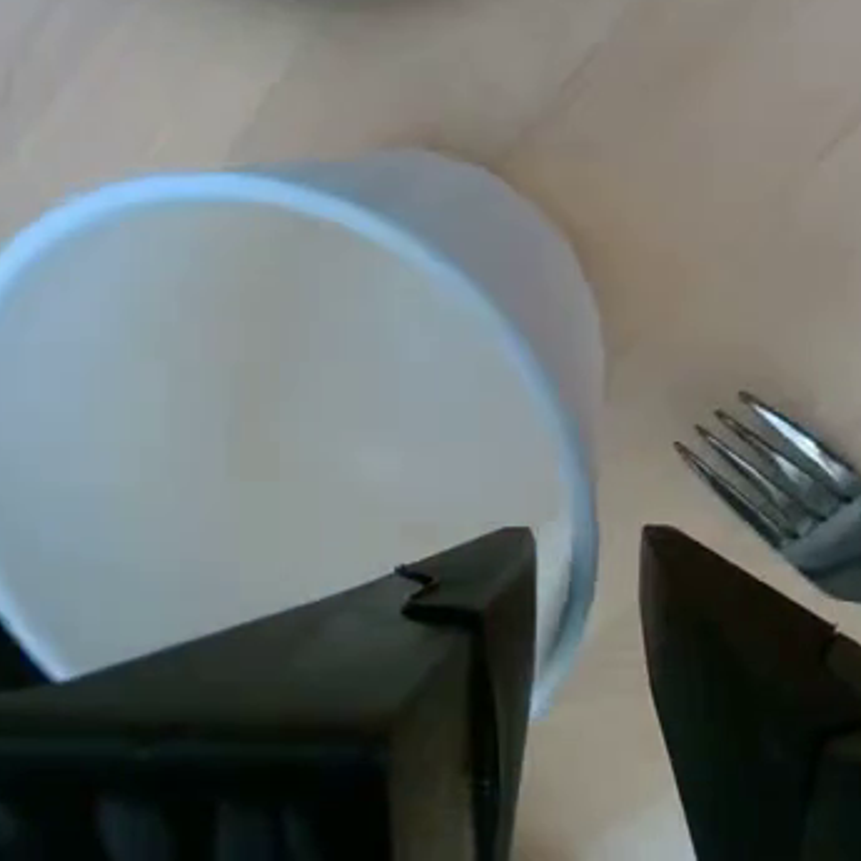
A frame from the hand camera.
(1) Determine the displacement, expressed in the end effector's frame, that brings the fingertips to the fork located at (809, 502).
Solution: right 6.6 cm, then down 2.8 cm, then forward 7.7 cm
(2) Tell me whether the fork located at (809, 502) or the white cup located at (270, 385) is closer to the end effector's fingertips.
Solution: white cup
